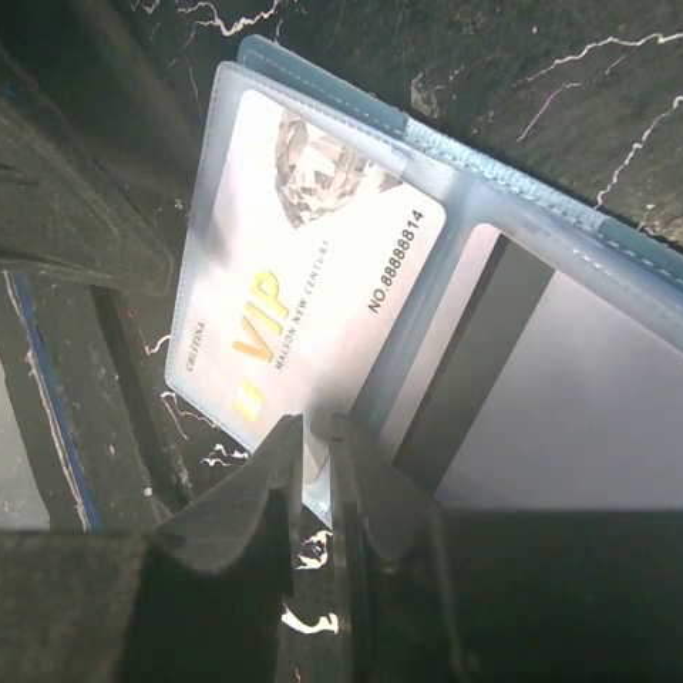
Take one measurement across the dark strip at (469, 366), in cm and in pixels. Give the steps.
Real span ≈ 1.1 cm
Edges: (444, 354), (495, 379)
Span in the image = sqrt((495 - 444)^2 + (379 - 354)^2) = 57 px
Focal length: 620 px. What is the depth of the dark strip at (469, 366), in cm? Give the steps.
Depth = focal length * real span / span in the image = 620 * 1.1 / 57 = 12.0 cm
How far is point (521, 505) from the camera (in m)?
0.12
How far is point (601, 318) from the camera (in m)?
0.10
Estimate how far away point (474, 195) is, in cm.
11.4
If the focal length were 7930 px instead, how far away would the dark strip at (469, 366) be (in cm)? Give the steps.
Depth = focal length * real span / span in the image = 7930 * 1.1 / 57 = 153.0 cm
